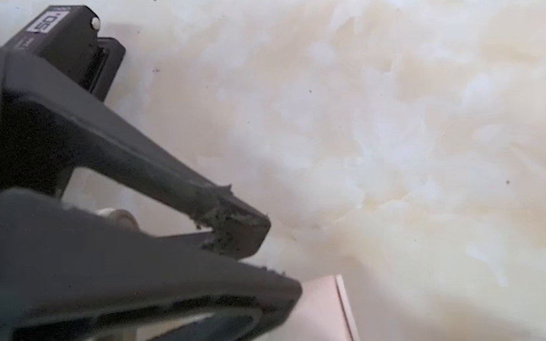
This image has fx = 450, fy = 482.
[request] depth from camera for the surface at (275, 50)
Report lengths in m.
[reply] 0.231 m
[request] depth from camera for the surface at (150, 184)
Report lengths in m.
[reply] 0.117 m
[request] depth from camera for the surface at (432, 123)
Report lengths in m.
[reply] 0.188 m
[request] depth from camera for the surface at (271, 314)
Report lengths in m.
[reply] 0.120 m
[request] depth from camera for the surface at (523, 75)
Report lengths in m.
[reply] 0.188 m
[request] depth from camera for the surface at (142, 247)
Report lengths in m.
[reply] 0.090 m
